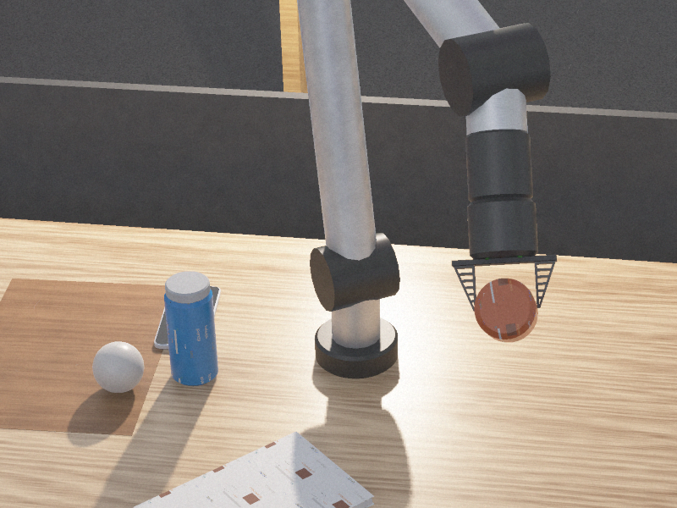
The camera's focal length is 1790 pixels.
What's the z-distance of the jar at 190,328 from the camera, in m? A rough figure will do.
2.3

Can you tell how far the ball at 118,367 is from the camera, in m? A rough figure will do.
2.3

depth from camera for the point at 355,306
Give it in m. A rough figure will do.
2.3

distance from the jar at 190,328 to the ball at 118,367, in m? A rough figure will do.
0.1

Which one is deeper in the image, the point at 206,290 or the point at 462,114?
point at 206,290

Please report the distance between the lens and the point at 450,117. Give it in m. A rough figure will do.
2.7

